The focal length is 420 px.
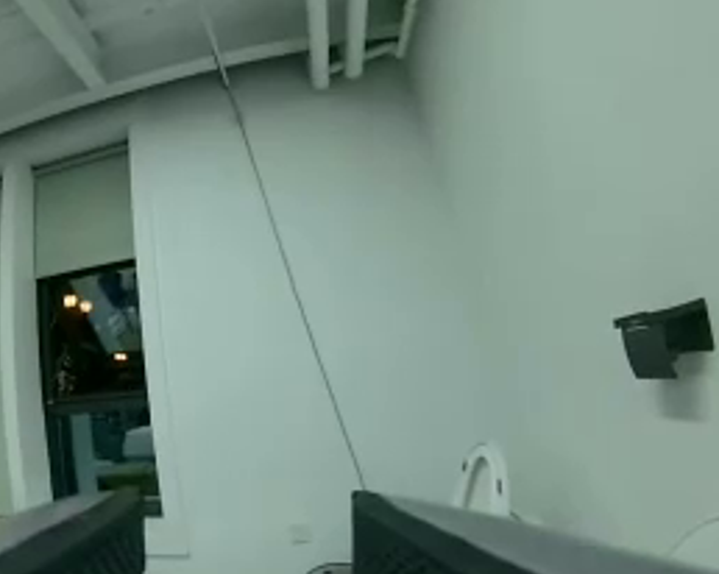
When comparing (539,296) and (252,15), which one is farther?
(252,15)

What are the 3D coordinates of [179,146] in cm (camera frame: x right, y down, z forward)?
(-90.9, -75.0, 198.8)

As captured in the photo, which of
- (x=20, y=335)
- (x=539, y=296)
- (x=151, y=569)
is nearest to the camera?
(x=539, y=296)

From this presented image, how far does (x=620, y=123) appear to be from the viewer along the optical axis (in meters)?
0.896

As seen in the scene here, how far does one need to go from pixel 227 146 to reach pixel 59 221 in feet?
3.698

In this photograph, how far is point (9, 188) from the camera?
6.120 feet

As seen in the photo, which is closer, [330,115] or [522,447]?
[522,447]

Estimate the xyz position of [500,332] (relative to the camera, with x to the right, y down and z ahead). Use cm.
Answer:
(57.3, 18.3, 173.7)

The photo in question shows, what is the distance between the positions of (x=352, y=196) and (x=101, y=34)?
1545 millimetres

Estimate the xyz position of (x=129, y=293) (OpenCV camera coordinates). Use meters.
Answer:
(-1.226, 0.038, 2.029)

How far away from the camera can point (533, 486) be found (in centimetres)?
155.5

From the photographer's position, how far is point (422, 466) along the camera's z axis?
178.2cm

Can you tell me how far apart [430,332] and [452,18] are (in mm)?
1287

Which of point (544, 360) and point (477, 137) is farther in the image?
point (477, 137)

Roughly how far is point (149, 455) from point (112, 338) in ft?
2.197

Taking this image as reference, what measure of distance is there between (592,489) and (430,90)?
1.712 meters

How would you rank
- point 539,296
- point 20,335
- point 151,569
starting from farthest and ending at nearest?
point 20,335
point 151,569
point 539,296

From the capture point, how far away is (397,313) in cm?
190.1

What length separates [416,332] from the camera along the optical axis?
74.42 inches

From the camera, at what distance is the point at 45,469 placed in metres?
1.753

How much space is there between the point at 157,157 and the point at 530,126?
173.0 cm

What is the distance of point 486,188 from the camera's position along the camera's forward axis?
1.643 meters

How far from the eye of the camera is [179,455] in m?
1.695
